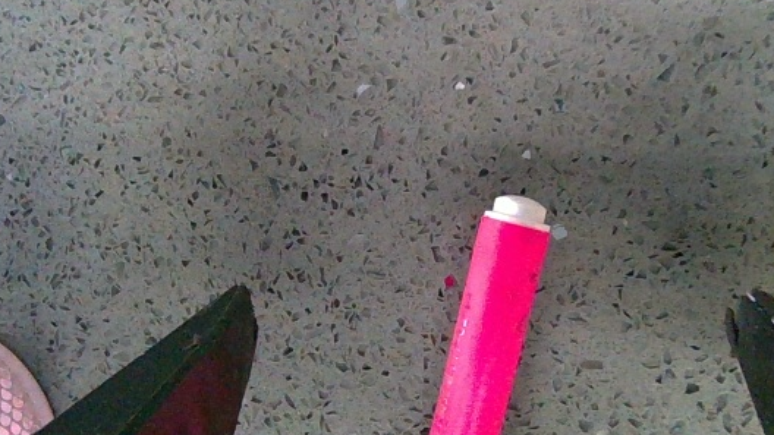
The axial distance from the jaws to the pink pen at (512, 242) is 3 cm.
